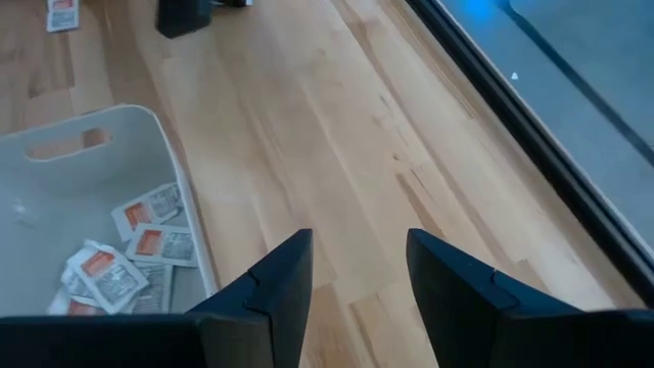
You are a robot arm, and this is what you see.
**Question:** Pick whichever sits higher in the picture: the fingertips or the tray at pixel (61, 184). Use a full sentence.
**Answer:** The tray at pixel (61, 184) is higher in the picture.

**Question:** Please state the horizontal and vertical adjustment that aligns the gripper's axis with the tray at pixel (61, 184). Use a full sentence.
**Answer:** In the end effector's frame, pointing the fingers straight at the tray at pixel (61, 184) calls for a shift of 9.3 in left and 1.6 in down.

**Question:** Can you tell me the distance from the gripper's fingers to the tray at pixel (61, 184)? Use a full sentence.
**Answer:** The separation between the fingertips and the tray at pixel (61, 184) measures 11.2 in.

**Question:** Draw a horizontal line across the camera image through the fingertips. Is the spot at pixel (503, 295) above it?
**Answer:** No.

